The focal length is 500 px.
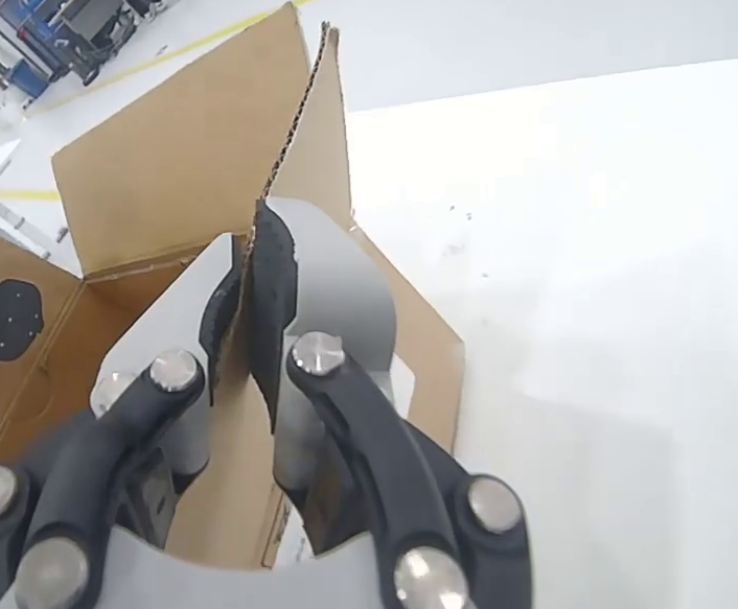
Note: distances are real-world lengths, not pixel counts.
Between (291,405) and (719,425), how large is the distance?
0.975 ft

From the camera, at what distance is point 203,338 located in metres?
0.091

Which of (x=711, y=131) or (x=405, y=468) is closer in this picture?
(x=405, y=468)

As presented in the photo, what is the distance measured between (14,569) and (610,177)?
0.433 m

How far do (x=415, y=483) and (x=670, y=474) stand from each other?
283 millimetres

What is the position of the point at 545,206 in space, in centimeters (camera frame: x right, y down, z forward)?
(13.2, -7.5, 42.2)

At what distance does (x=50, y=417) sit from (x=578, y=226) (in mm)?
418

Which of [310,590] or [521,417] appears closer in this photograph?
[310,590]

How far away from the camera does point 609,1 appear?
56.55 inches

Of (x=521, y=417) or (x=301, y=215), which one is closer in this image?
(x=301, y=215)

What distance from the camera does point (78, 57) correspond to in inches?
164.51

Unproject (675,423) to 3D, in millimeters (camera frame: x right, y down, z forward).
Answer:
(163, 65, 315)

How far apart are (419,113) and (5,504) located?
0.556 meters

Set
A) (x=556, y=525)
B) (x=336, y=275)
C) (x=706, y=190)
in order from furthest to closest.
1. (x=706, y=190)
2. (x=556, y=525)
3. (x=336, y=275)

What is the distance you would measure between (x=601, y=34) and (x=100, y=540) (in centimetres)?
165.8

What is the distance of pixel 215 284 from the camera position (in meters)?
0.102

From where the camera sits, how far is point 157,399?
75 millimetres

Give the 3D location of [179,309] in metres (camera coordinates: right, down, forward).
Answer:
(-0.038, 0.002, 0.095)

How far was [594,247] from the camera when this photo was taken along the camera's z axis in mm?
387

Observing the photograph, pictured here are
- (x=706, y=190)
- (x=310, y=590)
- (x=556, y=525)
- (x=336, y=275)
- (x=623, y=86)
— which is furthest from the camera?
(x=623, y=86)

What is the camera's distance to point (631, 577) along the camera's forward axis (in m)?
0.291

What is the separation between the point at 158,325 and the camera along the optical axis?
0.090 meters

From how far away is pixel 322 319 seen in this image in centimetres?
9.3
